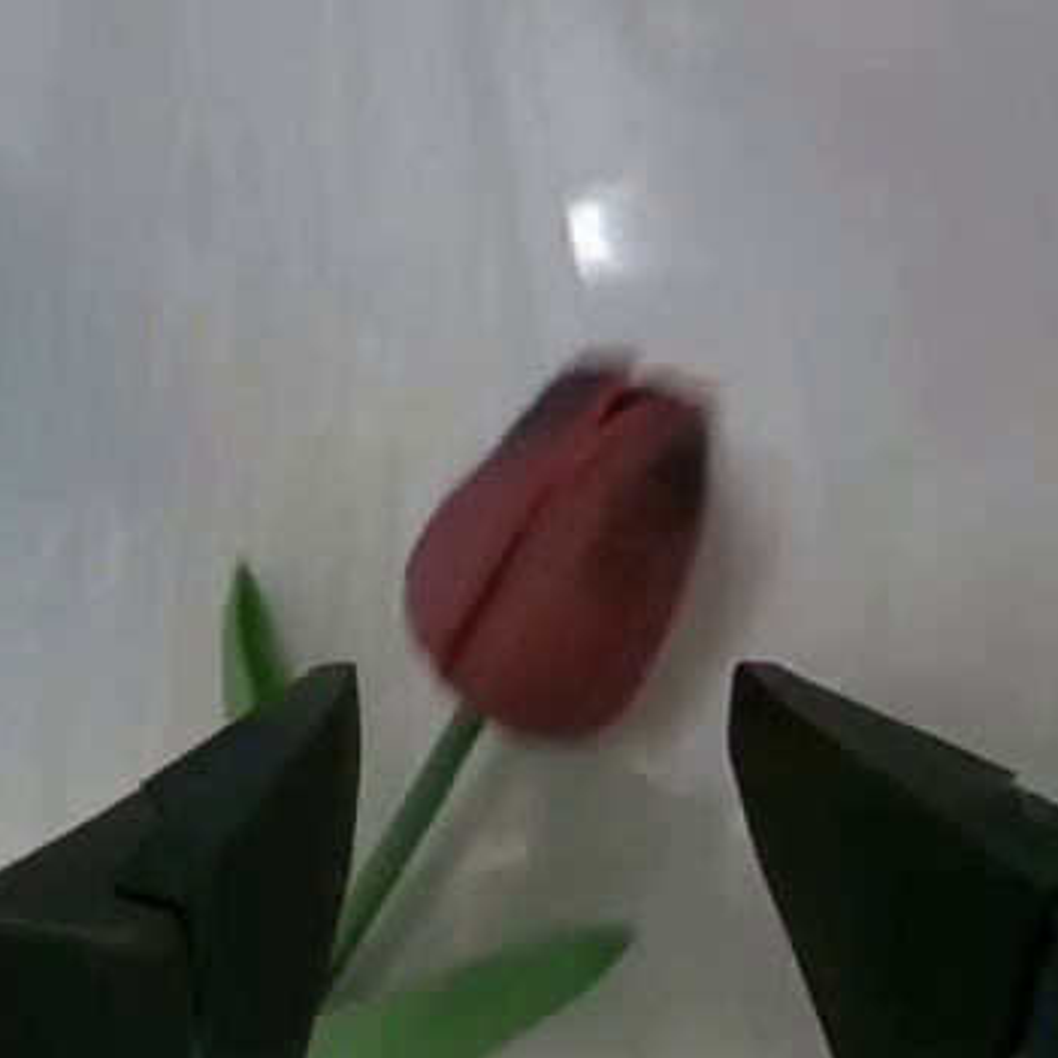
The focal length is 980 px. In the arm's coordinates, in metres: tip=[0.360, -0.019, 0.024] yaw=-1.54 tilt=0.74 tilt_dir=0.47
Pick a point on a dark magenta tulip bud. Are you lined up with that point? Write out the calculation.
Dark magenta tulip bud: pixel (551, 560)
Where the gripper would land, going straight down: (582, 738)
Offset right in the picture ≈ 0.002 m
Offset up in the picture ≈ 0.019 m
Picture right, in the arm's axes = (cos(yaw), sin(yaw)) = (cos(-1.54), sin(-1.54)) = (0.031, -1.000)
Picture up, in the arm's axes = (-sin(yaw), cos(yaw)) = (1.000, 0.031)
Move = offset right * picture right + offset up * picture up = 0.002 * (0.031, -1.000) + 0.019 * (1.000, 0.031) = (0.019, -0.001) m
Goal = tip + move = (0.360, -0.019) + (0.019, -0.001) = (0.379, -0.020) m
Distance to move = sqrt(0.019^2 + (-0.001)^2) = 0.019 m
Lined up (within 0.02 m)? 0.019 < 0.02, so yes
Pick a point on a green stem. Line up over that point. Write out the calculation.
Green stem: pixel (370, 890)
Where the gripper would land, going straight down: (582, 738)
Offset right in the picture ≈ -0.038 m
Offset up in the picture ≈ -0.018 m
Picture right, in the arm's axes = (cos(yaw), sin(yaw)) = (cos(-1.54), sin(-1.54)) = (0.031, -1.000)
Picture up, in the arm's axes = (-sin(yaw), cos(yaw)) = (1.000, 0.031)
Move = offset right * picture right + offset up * picture up = -0.038 * (0.031, -1.000) + (-0.018) * (1.000, 0.031) = (-0.019, 0.037) m
Goal = tip + move = (0.360, -0.019) + (-0.019, 0.037) = (0.341, 0.018) m
Distance to move = sqrt((-0.019)^2 + 0.037^2) = 0.042 m
Lined up to begin with (within 0.02 m)? 0.042 >= 0.02, so no
